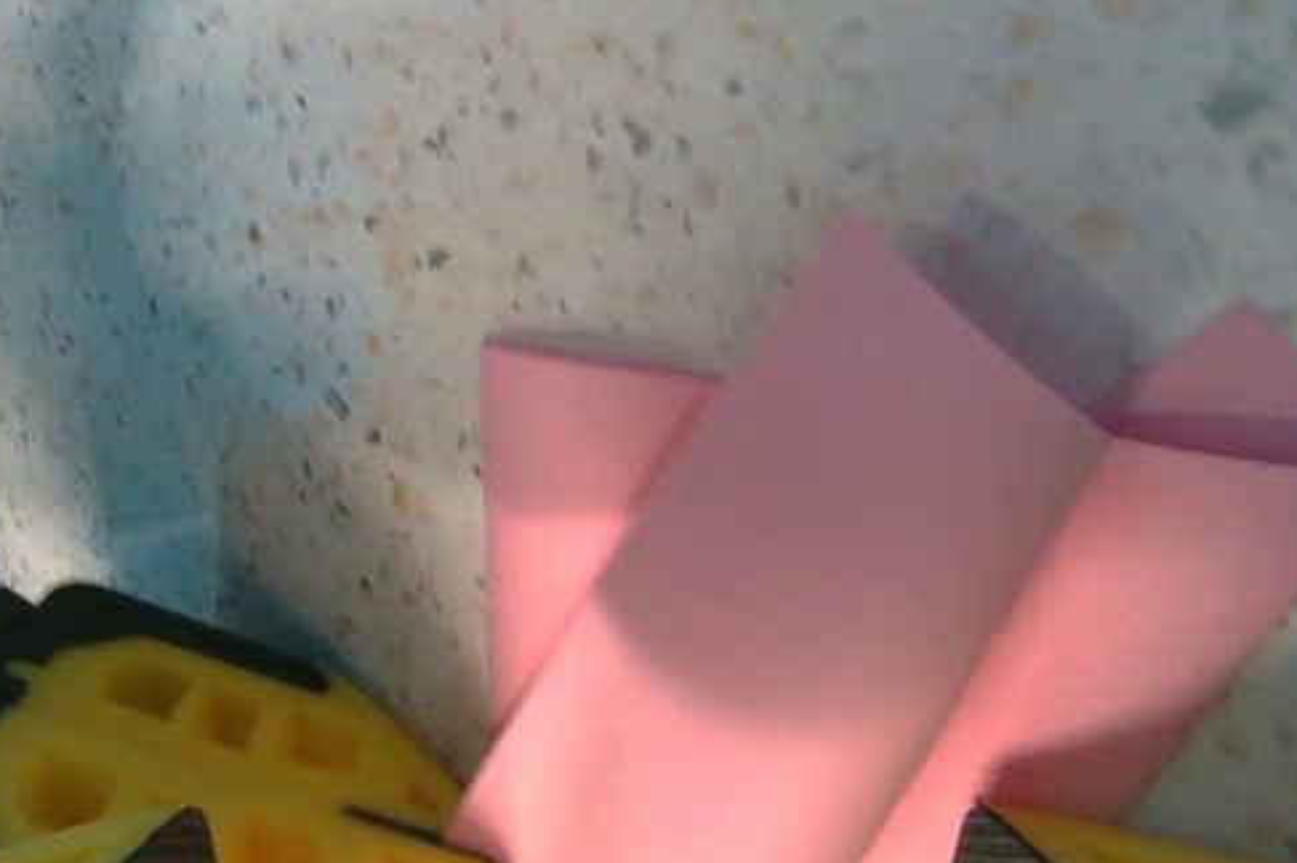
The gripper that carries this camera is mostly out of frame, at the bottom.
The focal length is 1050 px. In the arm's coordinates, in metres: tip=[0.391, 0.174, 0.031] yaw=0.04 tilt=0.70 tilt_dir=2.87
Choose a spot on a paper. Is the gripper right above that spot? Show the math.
Paper: at (834, 584)
Where the gripper would land: (689, 779)
Error right in the image ≈ 0.014 m
Error up in the image ≈ 0.024 m
Image right, in the arm's axes = (cos(yaw), sin(yaw)) = (cos(0.04), sin(0.04)) = (0.999, 0.040)
Image up, in the arm's axes = (-sin(yaw), cos(yaw)) = (-0.040, 0.999)
Move = error right × image right + error up × image up = 0.014 × (0.999, 0.040) + 0.024 × (-0.040, 0.999) = (0.013, 0.025) m
New position = tip + move = (0.391, 0.174) + (0.013, 0.025) = (0.404, 0.199) m
Distance to move = √(0.013² + 0.025²) = 0.028 m
Lined up (within 0.02 m)? 0.028 ≥ 0.02, so no
